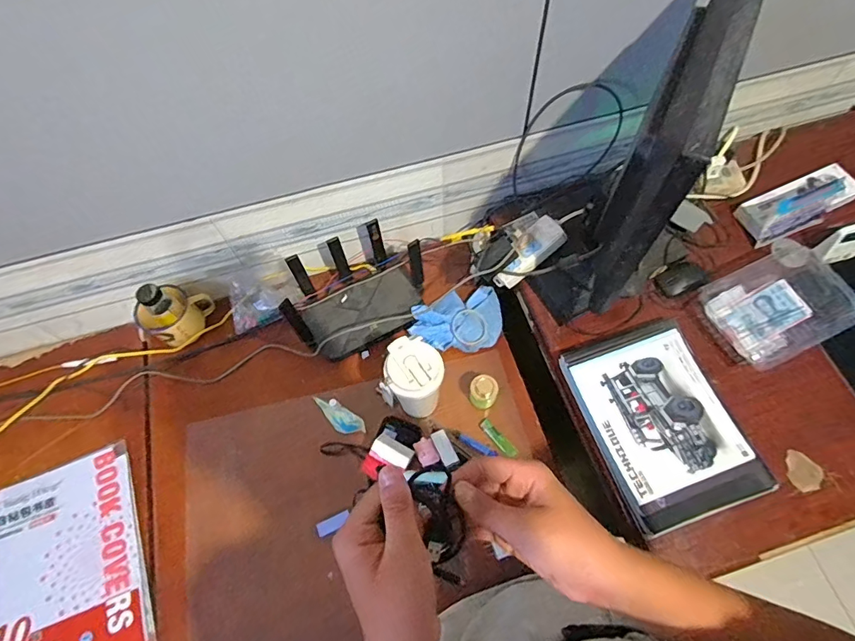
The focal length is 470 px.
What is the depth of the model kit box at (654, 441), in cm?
71.9
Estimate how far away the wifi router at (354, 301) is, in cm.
86.7
